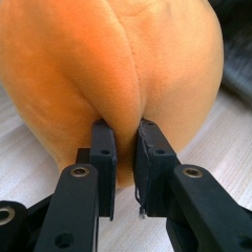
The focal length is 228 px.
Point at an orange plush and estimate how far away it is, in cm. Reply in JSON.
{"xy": [90, 63], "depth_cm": 8.2}
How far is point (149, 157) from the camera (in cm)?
7.5
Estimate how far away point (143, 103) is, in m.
0.094
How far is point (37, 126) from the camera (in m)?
0.109
